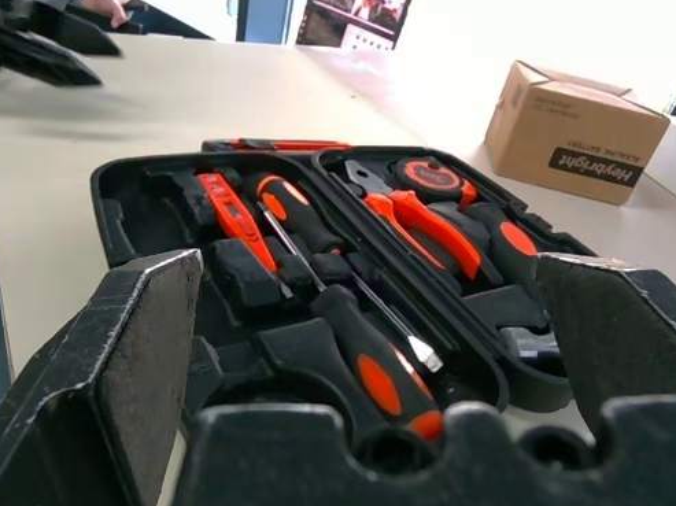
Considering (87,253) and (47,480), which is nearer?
(47,480)

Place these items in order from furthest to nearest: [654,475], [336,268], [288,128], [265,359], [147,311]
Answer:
[288,128] → [336,268] → [265,359] → [147,311] → [654,475]

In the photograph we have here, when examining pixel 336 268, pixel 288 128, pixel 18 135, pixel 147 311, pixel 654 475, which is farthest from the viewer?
pixel 288 128

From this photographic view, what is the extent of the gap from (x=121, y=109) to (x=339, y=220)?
27.3 cm

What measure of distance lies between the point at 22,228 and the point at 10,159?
0.295 ft

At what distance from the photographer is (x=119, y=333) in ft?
0.214

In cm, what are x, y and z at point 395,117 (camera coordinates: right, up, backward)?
(6.6, 15.5, -61.9)

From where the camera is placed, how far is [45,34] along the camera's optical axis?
1.569 feet

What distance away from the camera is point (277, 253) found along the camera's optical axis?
296mm

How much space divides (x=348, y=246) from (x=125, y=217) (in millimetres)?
133

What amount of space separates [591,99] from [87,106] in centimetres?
45.0

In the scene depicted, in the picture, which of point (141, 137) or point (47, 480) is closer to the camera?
point (47, 480)

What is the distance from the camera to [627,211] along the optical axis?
531mm

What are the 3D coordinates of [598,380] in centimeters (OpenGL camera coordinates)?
(3.9, -1.9, -8.1)

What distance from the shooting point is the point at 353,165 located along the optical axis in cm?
39.9

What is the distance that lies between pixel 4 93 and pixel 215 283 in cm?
32.9

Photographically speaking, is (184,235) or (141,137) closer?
(184,235)

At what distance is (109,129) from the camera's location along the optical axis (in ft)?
1.460

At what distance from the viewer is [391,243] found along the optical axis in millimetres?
310

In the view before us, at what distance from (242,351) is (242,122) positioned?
12.95 inches

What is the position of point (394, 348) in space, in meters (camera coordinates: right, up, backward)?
(0.025, -0.043, -0.243)

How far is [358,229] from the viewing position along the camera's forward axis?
1.040ft

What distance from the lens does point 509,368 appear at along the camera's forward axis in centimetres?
24.9
